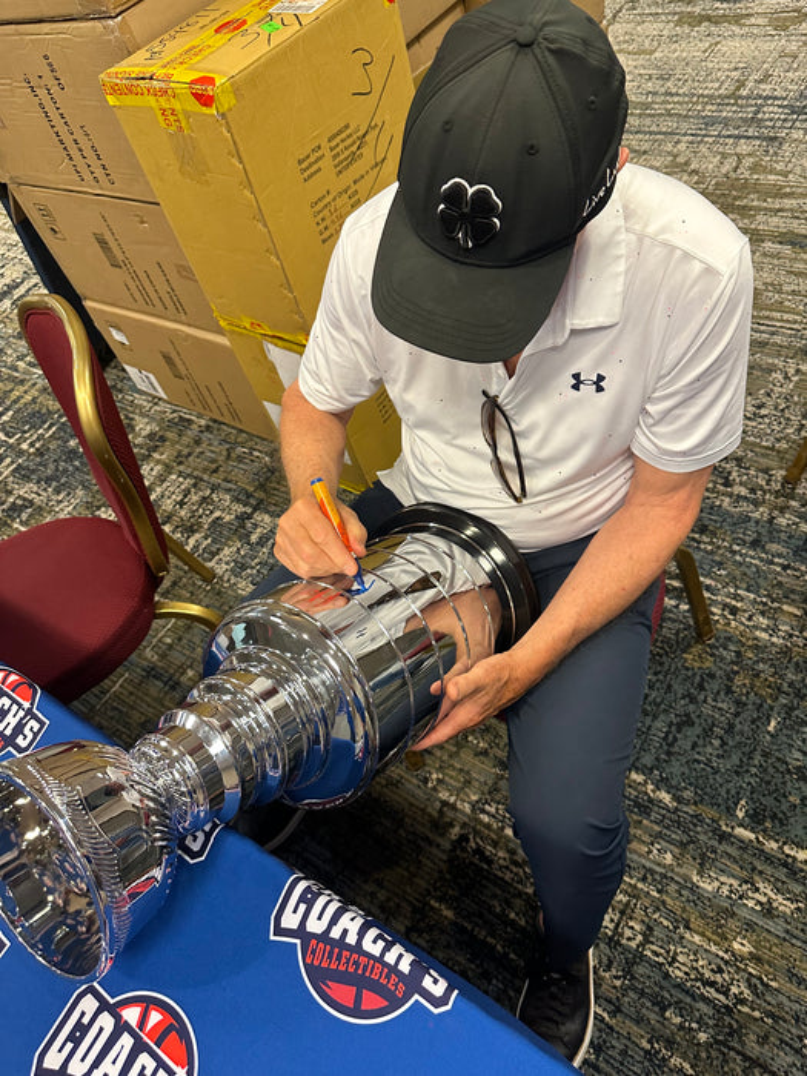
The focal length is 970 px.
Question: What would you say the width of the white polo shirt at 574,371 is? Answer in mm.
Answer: I'd say 561 mm.

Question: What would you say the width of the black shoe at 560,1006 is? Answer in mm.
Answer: I'd say 120 mm.

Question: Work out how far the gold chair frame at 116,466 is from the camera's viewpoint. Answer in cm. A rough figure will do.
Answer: I'd estimate 149 cm.

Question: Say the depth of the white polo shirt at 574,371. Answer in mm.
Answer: 1236 mm or so.

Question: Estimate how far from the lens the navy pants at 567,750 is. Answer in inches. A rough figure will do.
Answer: The depth is 51 in.

